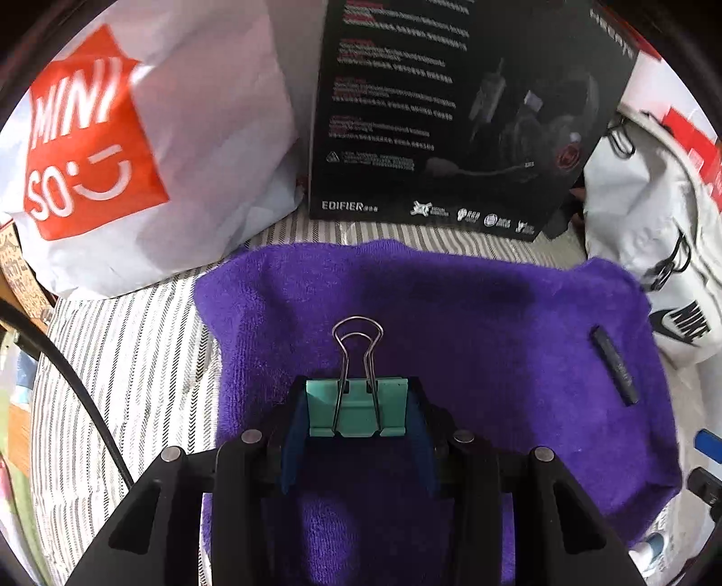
[request] Between pixel (187, 132) and pixel (448, 283), what's closest to the camera?
[reply] pixel (187, 132)
[request] Estimate how far from the lens pixel (249, 466) is. In cm, please.
[reply] roughly 6.4 centimeters
[request] Can you tell how far pixel (382, 532) is from the camera? In cm, please.
[reply] roughly 9.7 centimeters
[request] Estimate the camera's range to pixel (466, 434). In cm, please.
[reply] roughly 7.6 centimeters
